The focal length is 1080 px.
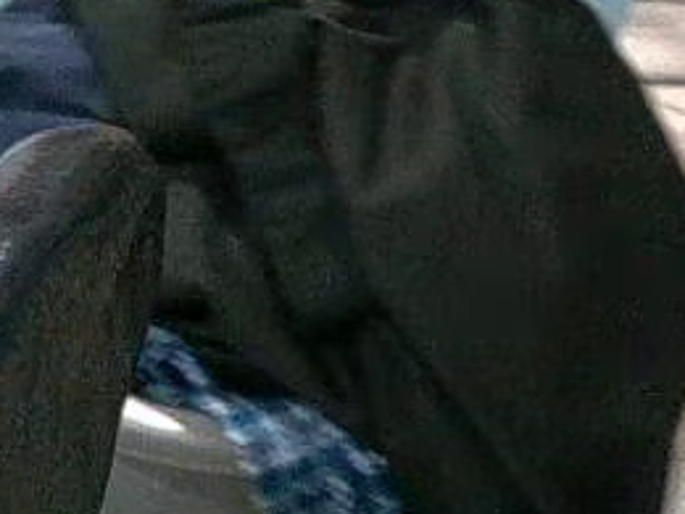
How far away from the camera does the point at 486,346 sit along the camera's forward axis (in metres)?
0.383

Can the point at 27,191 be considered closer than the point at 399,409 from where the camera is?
Yes

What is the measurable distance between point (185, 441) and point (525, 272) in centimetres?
13.5

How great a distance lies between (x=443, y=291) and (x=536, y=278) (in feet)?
0.114

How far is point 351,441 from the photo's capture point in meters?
0.391

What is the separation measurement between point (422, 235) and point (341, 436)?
0.076 metres

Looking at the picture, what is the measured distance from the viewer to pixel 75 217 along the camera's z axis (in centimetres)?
8.1

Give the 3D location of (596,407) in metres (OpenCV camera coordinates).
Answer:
(0.094, 0.055, 0.397)

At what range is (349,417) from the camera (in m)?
0.389

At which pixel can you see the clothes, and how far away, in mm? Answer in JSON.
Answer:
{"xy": [383, 180], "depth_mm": 390}

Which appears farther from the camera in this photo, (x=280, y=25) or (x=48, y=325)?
(x=280, y=25)

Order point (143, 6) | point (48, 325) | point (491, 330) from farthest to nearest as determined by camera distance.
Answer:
point (143, 6)
point (491, 330)
point (48, 325)

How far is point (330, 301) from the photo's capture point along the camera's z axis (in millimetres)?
388

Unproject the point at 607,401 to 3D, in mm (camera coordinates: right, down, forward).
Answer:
(99, 54, 399)

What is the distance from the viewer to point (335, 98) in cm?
40.2

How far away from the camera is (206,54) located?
0.436 m

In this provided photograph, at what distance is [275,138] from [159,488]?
6.01 inches

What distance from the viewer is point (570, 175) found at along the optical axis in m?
0.398
